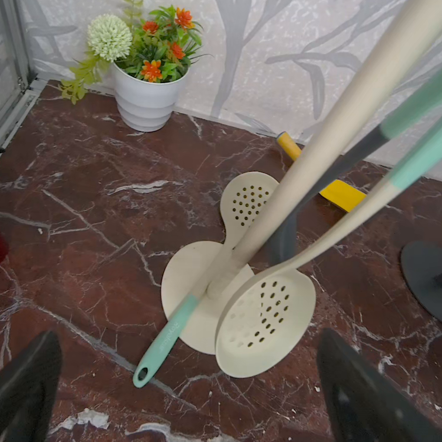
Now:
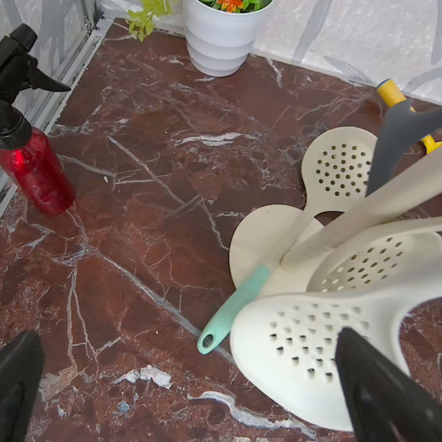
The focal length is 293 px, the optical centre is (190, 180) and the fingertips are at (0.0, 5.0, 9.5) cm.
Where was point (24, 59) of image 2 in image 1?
out of view
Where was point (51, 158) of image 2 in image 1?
out of view
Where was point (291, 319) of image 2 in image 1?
[217, 344]
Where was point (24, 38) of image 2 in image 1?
out of view
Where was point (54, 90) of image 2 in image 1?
out of view
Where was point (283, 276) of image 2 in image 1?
[208, 303]
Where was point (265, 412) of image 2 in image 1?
[198, 433]
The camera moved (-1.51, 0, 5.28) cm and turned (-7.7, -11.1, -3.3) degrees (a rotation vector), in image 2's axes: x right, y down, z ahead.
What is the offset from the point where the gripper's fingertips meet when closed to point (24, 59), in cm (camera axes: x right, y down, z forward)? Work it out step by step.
Match in image 1: out of view, so can't triangulate
Estimated depth ≈ 22.3 cm
Right of the camera ≈ -12.6 cm
Down from the camera ≈ -8.6 cm
From the fingertips = (right, down, depth) - fingertips = (-12.6, -8.6, 22.3) - (0.0, 5.0, 9.5) = (-12.6, -13.6, 12.8) cm
Between the fingers? no
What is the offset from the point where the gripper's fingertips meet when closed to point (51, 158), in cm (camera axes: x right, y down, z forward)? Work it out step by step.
Match in image 1: out of view, so can't triangulate
Estimated depth ≈ 29.3 cm
Right of the camera = (x - centre x) × depth / focal length = (51 - 190) × 29.3 / 293 = -13.9 cm
Down from the camera = (y - centre y) × depth / focal length = (158 - 180) × 29.3 / 293 = -2.2 cm
From the fingertips = (right, down, depth) - fingertips = (-13.9, -2.2, 29.3) - (0.0, 5.0, 9.5) = (-13.9, -7.2, 19.8) cm
Between the fingers? no
